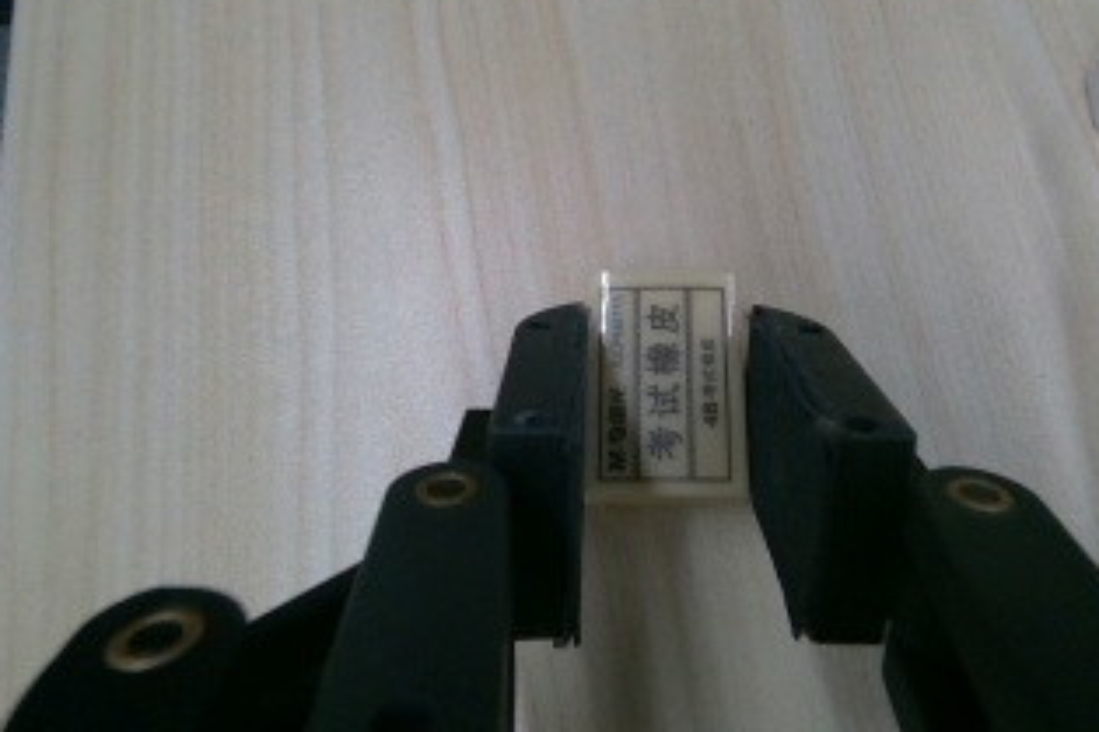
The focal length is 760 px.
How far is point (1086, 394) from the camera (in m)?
0.114
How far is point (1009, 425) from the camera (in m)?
0.113
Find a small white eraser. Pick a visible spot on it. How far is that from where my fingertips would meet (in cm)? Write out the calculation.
Where the fingertips would meet: pixel (650, 355), depth ≈ 11.2 cm
Small white eraser: pixel (666, 390), depth ≈ 9.1 cm
Ahead = object depth - fingertip depth = 9.1 - 11.2 = -2.1 cm
Right of the fingertips ≈ 0.0 cm
Down from the fingertips ≈ 0.3 cm
Distance = sqrt(ahead^2 + right^2 + down^2) = sqrt((-2.1)^2 + 0.0^2 + 0.3^2) = 2.1 cm
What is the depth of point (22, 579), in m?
0.113
